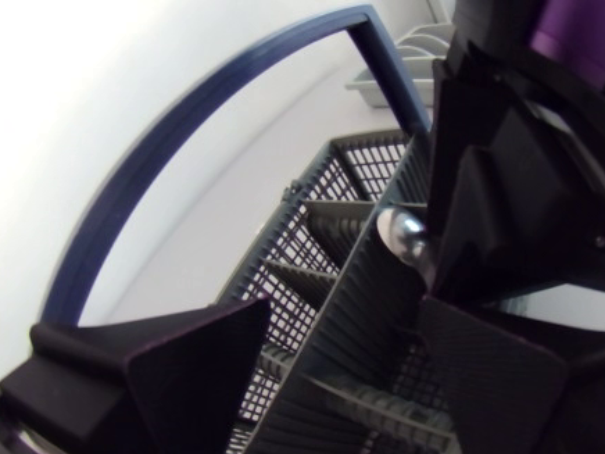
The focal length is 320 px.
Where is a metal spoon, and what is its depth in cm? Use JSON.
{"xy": [401, 229], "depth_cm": 14.4}
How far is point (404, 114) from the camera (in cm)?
17.0
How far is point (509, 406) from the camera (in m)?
0.050
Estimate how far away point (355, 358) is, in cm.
16.0
